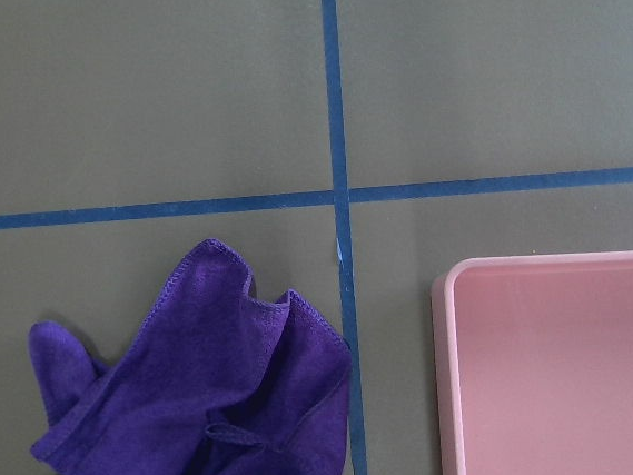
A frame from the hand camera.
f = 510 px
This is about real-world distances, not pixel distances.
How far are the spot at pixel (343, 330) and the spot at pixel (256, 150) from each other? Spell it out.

One hundred forty millimetres.

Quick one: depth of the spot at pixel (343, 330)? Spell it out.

Three hundred fifty-four millimetres.

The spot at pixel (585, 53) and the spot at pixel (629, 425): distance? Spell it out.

Two hundred forty-nine millimetres.

